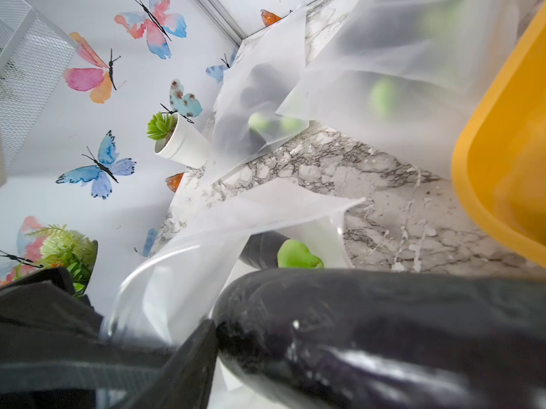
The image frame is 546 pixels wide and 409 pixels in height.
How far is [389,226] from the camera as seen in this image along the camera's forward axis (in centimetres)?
21.5

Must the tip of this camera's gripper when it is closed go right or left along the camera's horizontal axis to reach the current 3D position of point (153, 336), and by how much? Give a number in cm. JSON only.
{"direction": "left", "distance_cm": 4.8}

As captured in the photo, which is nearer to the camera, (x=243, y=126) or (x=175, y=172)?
(x=243, y=126)

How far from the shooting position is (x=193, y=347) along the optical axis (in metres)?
0.078

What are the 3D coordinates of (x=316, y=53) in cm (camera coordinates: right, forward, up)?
(7.4, 38.3, 23.9)

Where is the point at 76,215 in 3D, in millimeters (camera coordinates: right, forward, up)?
(-417, 508, -21)

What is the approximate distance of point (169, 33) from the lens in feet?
1.833

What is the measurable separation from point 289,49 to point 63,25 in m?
0.430

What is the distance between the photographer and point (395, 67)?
0.717ft

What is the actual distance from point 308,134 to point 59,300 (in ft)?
0.987

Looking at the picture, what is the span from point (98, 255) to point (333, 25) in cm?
53.4

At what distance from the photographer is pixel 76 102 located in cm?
47.9

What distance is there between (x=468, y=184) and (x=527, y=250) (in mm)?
40

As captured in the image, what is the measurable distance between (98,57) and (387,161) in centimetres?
59.5

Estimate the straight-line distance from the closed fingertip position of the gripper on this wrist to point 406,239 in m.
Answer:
0.158

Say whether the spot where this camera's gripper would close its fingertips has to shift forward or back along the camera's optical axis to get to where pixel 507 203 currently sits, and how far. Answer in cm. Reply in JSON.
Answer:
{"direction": "forward", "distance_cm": 6.7}

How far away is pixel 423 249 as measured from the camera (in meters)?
0.190

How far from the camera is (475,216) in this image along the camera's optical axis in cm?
12.0

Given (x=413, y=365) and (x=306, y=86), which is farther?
(x=306, y=86)

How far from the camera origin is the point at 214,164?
41.2cm

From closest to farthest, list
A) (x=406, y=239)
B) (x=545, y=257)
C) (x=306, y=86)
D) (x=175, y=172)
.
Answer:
1. (x=545, y=257)
2. (x=406, y=239)
3. (x=306, y=86)
4. (x=175, y=172)

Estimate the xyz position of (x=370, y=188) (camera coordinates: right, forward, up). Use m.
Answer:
(0.104, 0.239, 0.016)

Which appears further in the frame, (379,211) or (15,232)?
(15,232)

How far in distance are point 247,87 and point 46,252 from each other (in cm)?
42.2

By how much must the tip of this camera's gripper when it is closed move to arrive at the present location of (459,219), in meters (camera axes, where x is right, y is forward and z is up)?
(0.148, 0.085, 0.038)

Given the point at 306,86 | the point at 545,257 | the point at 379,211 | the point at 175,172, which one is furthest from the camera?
the point at 175,172

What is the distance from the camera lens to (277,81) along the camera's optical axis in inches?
14.62
